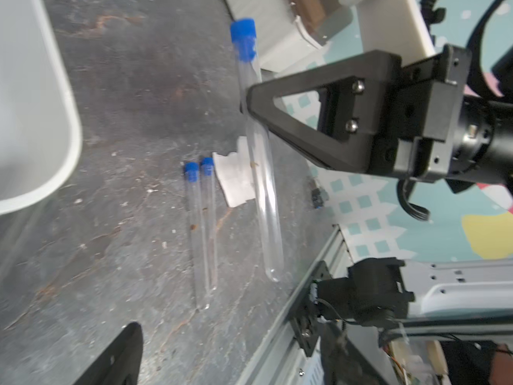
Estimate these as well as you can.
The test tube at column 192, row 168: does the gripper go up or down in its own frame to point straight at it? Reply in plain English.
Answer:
In the gripper's own frame, the vertical direction toward the test tube at column 192, row 168 is down.
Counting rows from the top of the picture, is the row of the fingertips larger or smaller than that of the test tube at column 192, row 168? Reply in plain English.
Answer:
The row number is larger for the fingertips.
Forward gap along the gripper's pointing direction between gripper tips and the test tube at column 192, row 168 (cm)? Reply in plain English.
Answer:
The approach-axis offset between the TCP and the test tube at column 192, row 168 is 23 cm.
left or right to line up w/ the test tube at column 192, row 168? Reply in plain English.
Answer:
To grasp the test tube at column 192, row 168, the jaws have to slide left.
